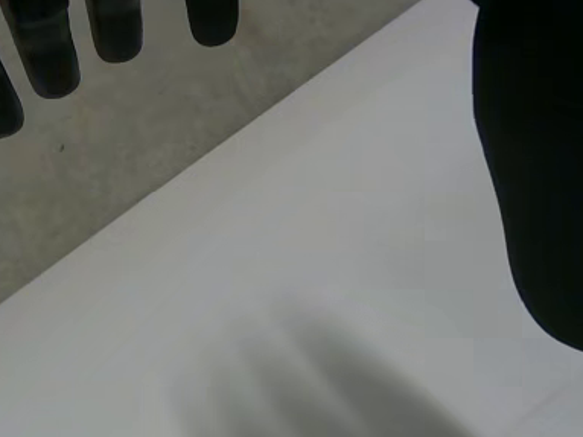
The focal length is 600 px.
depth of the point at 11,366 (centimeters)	48
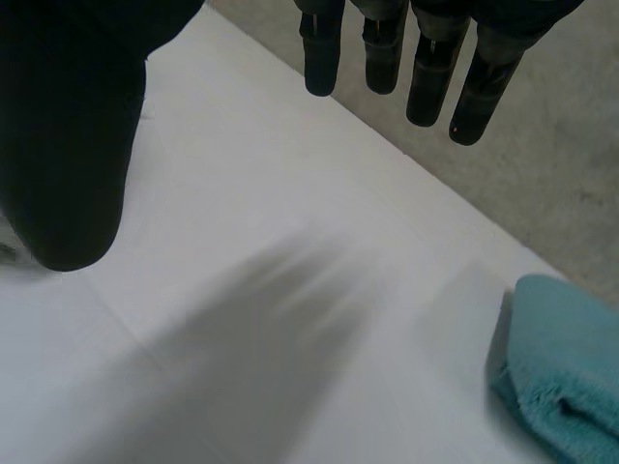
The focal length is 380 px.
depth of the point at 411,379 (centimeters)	26
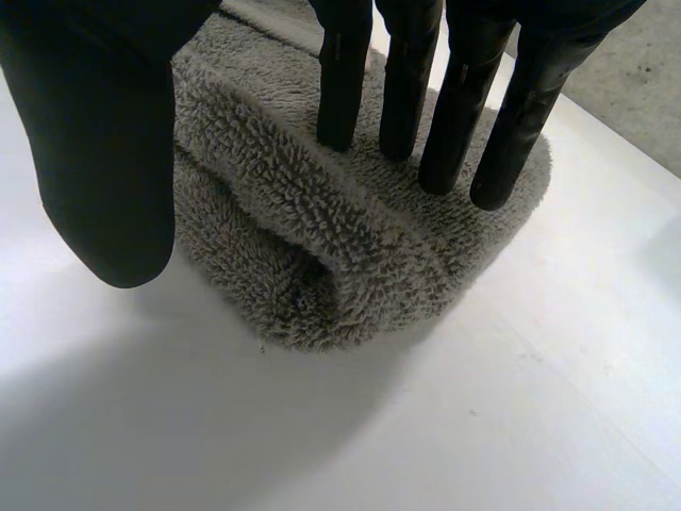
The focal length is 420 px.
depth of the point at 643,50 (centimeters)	54
